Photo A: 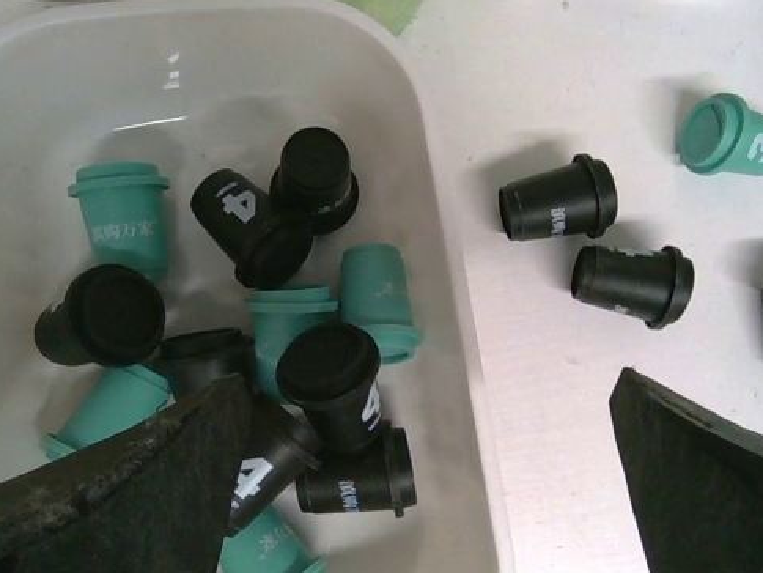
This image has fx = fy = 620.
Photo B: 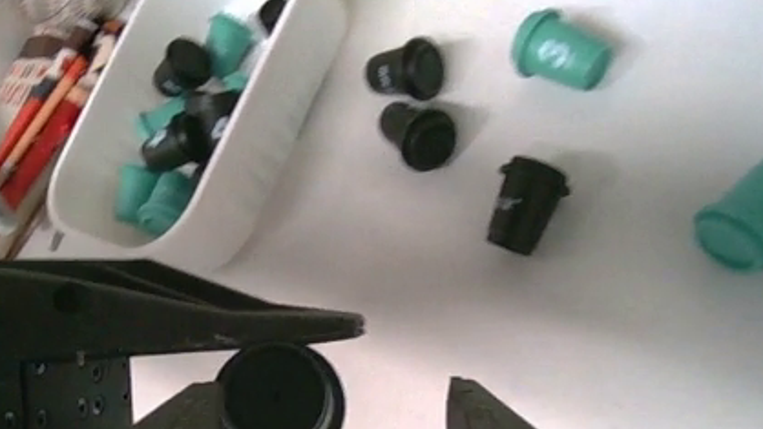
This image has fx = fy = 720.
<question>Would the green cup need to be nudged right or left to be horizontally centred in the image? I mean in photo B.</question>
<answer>left</answer>
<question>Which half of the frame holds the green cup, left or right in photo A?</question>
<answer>right</answer>
